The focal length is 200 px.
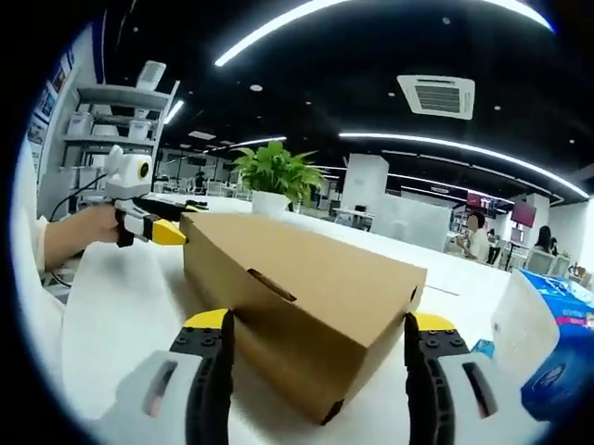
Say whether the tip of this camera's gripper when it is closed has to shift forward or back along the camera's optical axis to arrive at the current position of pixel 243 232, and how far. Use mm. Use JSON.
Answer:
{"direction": "forward", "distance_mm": 65}

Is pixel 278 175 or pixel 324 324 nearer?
pixel 324 324

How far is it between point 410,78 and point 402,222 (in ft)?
5.966

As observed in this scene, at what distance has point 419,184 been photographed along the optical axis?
4866mm

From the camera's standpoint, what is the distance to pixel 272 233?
0.211 meters

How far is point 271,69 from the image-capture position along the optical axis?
6.682ft

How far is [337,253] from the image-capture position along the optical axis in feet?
0.566

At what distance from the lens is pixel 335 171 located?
5.229 meters

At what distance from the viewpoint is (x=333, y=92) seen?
2470 millimetres

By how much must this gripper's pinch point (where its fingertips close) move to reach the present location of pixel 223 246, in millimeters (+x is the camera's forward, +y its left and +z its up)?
(14, 82, 39)

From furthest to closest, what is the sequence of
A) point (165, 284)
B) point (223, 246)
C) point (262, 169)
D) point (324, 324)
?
point (262, 169), point (165, 284), point (223, 246), point (324, 324)

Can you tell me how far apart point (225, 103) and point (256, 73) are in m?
1.328

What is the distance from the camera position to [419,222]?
1.000 metres

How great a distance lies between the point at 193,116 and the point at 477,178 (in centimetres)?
749.1

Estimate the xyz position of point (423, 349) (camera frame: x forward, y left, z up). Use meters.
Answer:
(0.061, -0.047, -0.053)

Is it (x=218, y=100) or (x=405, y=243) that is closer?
(x=405, y=243)

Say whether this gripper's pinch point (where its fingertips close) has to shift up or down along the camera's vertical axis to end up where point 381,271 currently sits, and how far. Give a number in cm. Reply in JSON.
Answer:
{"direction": "up", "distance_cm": 2.0}

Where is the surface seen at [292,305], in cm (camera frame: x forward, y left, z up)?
(8.6, 0.9, -3.7)

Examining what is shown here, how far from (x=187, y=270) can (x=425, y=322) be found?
0.273 meters

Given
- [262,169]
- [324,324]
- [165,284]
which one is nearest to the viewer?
[324,324]

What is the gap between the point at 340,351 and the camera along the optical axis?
69mm

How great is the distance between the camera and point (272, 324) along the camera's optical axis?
0.317 ft

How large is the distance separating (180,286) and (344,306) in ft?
0.789

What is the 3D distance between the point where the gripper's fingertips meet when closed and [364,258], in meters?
0.059

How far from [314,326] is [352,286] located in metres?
0.042

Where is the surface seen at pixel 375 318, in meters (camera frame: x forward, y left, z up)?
(0.081, -0.029, -0.043)

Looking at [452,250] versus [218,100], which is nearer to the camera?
[452,250]
